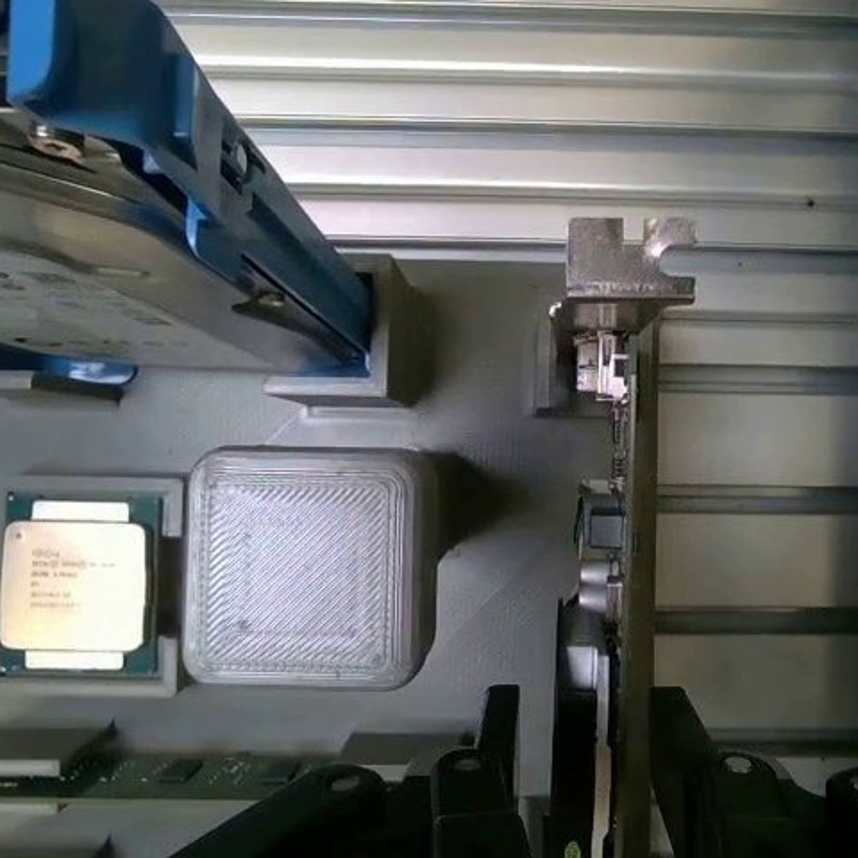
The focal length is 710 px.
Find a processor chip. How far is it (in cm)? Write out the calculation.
Pixel: (74, 576)
Endpoints: (2, 585), (147, 589)
Size in the image = √((147 − 2)² + (589 − 585)²) = 145 px
True size ≈ 4.2 cm
Depth = focal length × true size / size in the image = 710 × 4.2 / 145 = 20.6 cm
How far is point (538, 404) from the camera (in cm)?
18.6
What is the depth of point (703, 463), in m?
0.226
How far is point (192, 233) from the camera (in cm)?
9.1
